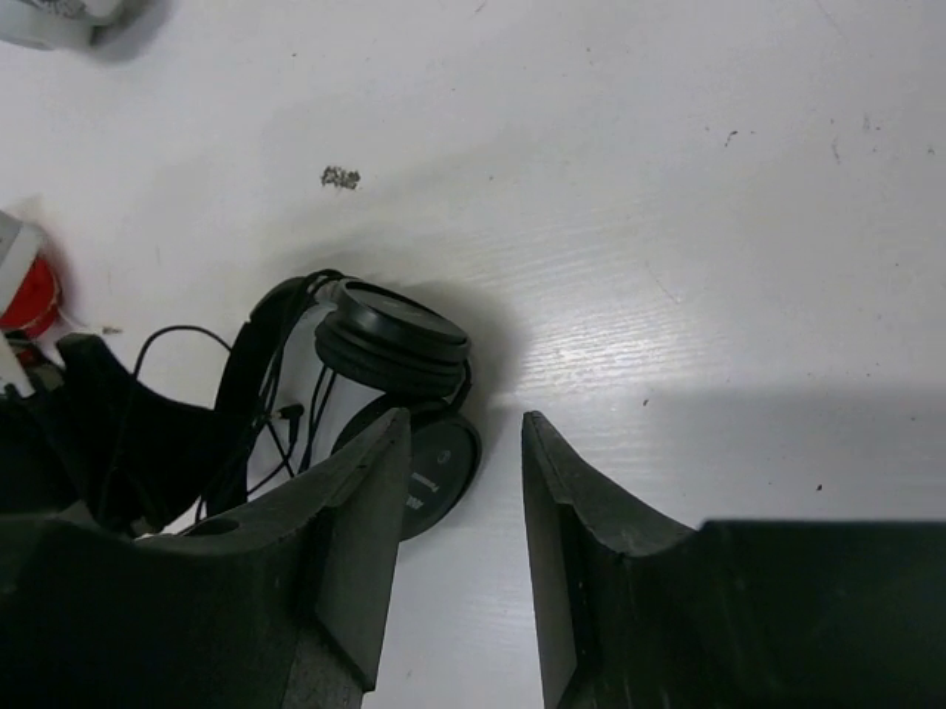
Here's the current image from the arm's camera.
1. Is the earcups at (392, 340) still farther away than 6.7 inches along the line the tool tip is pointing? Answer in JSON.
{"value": false}
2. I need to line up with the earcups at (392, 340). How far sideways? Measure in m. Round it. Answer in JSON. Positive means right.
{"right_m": -0.03}
